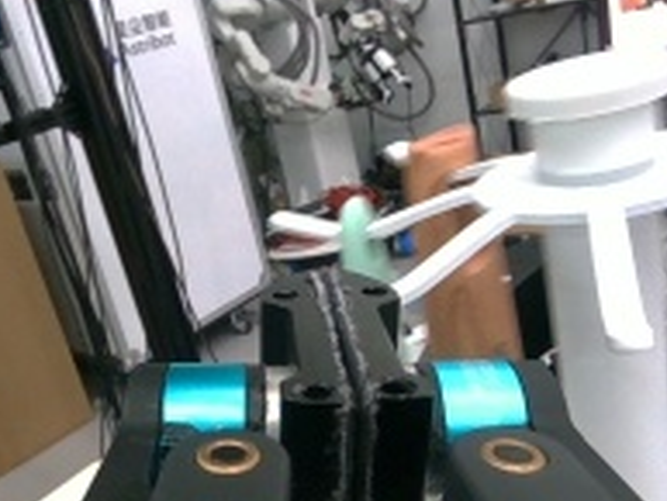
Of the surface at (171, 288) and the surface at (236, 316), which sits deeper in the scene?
the surface at (236, 316)
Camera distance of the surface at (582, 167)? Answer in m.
about 0.13 m
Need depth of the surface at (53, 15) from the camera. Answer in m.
about 1.41 m
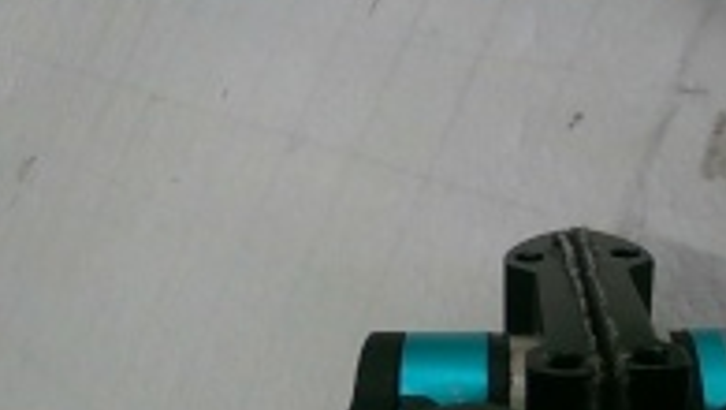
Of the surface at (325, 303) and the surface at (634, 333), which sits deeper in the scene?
the surface at (325, 303)
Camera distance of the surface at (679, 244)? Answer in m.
about 0.10 m
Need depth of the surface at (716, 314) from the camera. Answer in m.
about 0.10 m
